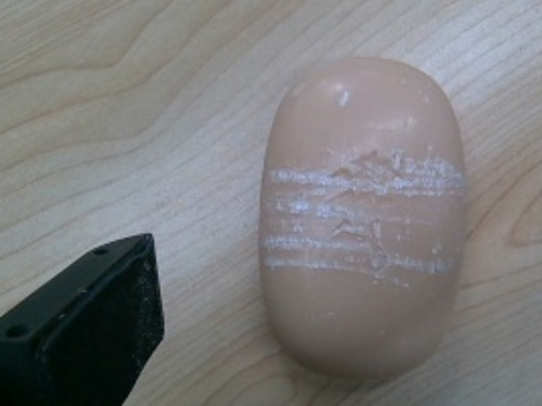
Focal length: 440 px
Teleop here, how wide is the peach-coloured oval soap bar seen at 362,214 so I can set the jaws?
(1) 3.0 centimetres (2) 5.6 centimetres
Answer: (2) 5.6 centimetres
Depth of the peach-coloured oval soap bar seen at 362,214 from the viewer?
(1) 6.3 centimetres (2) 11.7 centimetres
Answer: (2) 11.7 centimetres
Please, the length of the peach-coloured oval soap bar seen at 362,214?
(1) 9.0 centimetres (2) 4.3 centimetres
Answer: (1) 9.0 centimetres
